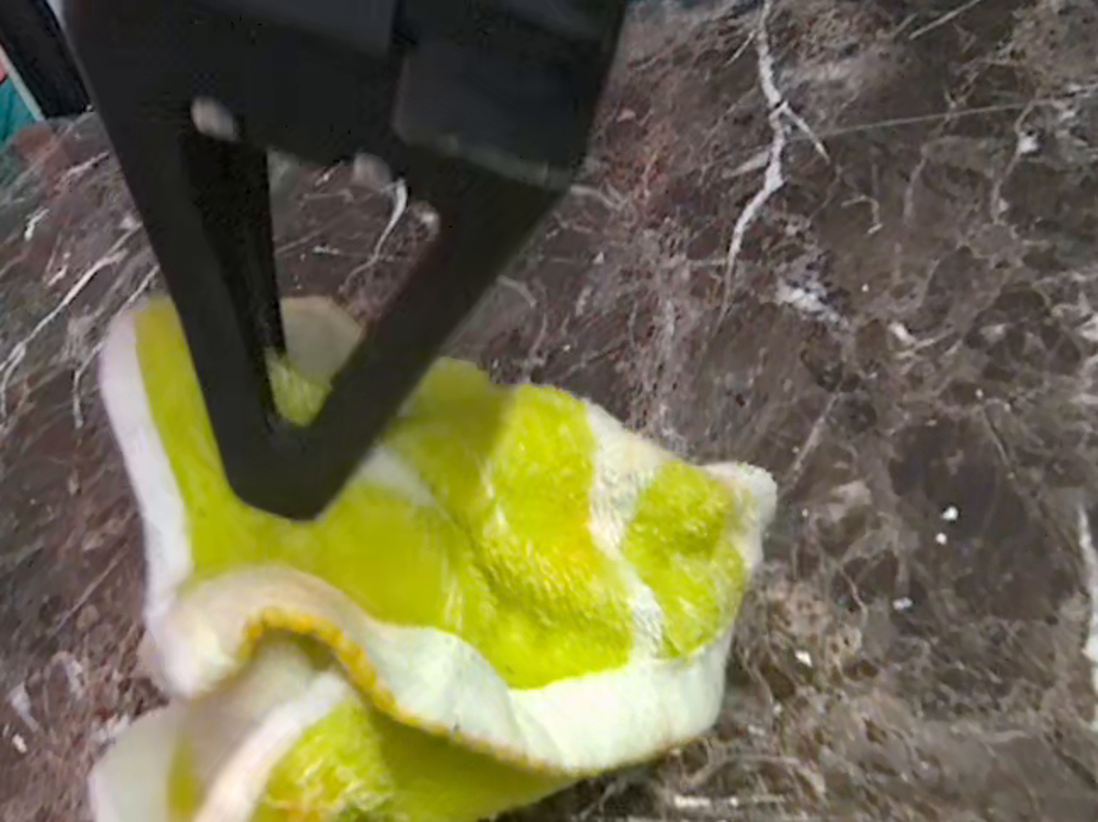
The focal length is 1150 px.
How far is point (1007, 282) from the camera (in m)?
0.343
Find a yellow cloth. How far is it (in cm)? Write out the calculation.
Pixel: (463, 642)
Edge pixels: (146, 628), (728, 637)
Size in pixels = √((728 − 146)² + (637 − 628)²) = 582 px
Actual size ≈ 10.4 cm
Depth = focal length × actual size / size in pixels = 1150 × 10.4 / 582 = 20.5 cm
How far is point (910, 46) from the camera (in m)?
0.447
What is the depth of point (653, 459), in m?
0.221
